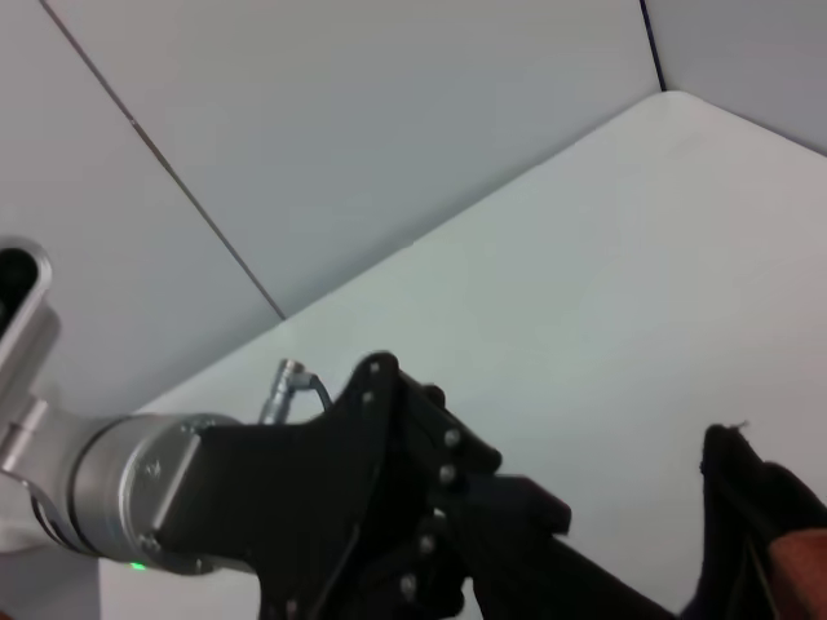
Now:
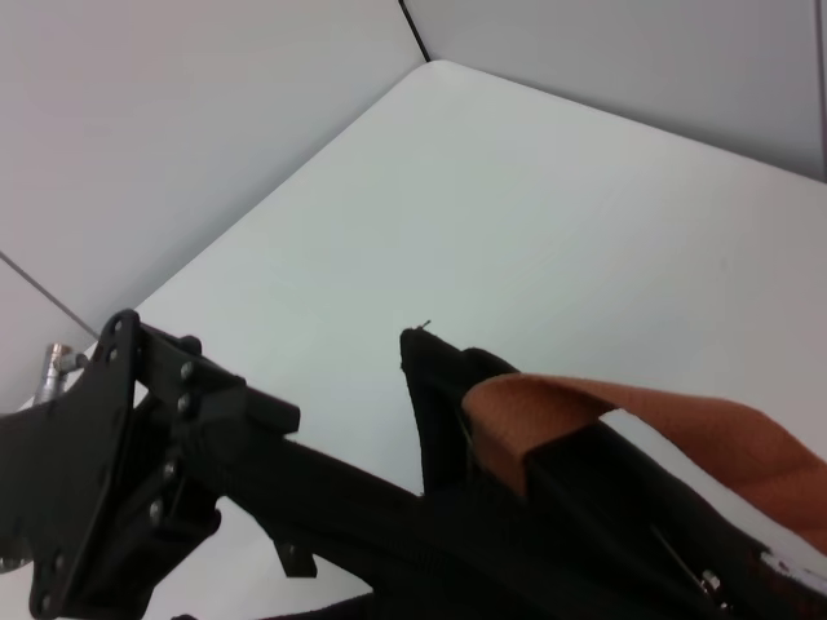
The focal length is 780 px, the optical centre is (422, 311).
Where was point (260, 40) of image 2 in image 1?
[495, 49]
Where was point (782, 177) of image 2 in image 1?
out of view
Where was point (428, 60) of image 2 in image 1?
[664, 89]
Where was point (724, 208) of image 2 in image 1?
out of view
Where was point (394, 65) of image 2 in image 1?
[628, 88]
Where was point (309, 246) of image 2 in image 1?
[508, 266]
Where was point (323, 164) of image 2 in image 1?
[534, 183]
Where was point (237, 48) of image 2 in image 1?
[471, 55]
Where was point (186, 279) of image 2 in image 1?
[379, 278]
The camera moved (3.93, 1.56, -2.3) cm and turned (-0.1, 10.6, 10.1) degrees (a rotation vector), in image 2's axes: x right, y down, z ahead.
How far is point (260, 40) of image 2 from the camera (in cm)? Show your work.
Same point in image 1: (495, 49)
Lens distortion: small
With the camera's turn undone = (495, 49) rotated by (0.1, -10.6, -10.1) degrees = (303, 50)
Shift in x = 303 − 260 = 43 px
Pixels from centre = 303 − 422 = -119 px
Depth = (focal length × move right − pixels from centre × move ahead) ÷ shift = (780 × 3.93 − (-119) × (-2.3)) ÷ 43 = (3065.4 − 273.7) ÷ 43 = 2791.7 ÷ 43 = 64.9 cm
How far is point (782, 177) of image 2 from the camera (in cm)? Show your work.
Same point in image 1: out of view, so can't triangulate
Depth by eye ≈ 47.4 cm
